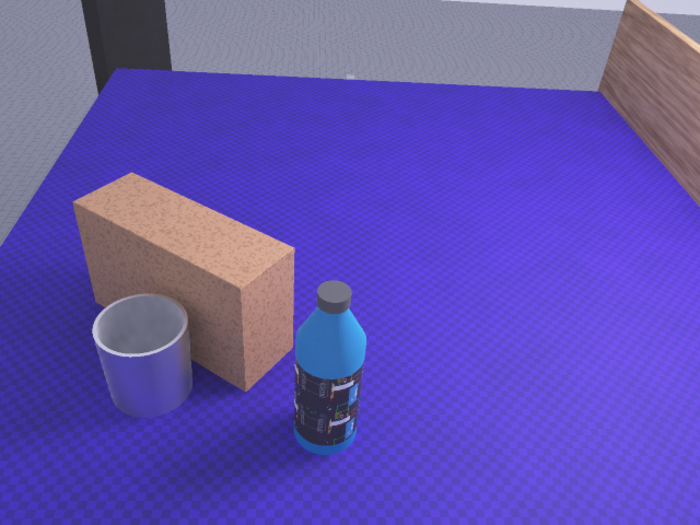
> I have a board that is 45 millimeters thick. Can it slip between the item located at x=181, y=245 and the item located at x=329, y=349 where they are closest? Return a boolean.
true
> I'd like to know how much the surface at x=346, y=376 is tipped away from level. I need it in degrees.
90 deg
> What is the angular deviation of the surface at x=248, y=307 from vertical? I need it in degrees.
0 deg
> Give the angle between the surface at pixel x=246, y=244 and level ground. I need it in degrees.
0 deg
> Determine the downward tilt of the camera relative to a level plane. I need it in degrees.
38 deg
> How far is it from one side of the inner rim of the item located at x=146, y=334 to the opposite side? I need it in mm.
85 millimeters
